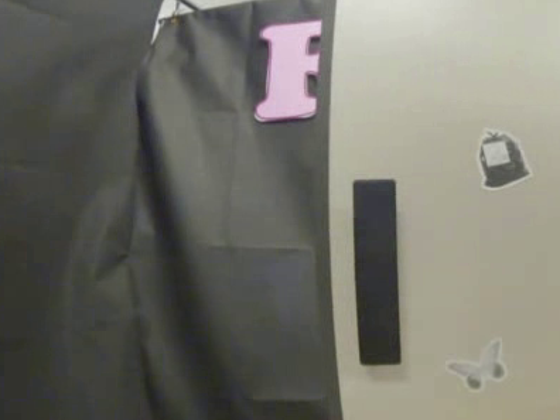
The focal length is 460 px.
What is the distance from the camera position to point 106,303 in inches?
41.27

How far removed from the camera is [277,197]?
1.10 m

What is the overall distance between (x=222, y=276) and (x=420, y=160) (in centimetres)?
81.1

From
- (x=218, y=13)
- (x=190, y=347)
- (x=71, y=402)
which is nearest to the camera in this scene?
(x=71, y=402)

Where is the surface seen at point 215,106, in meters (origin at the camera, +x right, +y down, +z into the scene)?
(-0.190, -0.314, 1.212)

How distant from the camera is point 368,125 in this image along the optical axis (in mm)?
349

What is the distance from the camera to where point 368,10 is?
0.36 m

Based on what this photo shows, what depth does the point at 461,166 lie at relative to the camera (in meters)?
0.32

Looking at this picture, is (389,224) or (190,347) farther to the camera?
(190,347)

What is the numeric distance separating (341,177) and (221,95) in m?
0.96

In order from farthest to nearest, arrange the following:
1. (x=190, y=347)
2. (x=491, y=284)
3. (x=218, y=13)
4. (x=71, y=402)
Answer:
(x=218, y=13)
(x=190, y=347)
(x=71, y=402)
(x=491, y=284)

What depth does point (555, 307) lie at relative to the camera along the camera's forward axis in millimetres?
298

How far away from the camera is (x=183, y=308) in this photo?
3.570 ft

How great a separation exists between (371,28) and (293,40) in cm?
92.5

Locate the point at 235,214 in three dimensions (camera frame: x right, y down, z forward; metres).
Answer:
(-0.111, 0.012, 1.107)

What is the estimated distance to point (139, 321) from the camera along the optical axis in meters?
1.12

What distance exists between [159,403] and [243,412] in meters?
0.24

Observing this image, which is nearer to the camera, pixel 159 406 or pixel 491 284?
pixel 491 284

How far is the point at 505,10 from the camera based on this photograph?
0.32 meters

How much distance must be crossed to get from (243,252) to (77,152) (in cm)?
51.1

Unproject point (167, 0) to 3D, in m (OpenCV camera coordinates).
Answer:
(-0.456, -0.808, 1.417)

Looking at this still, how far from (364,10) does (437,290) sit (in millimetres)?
279
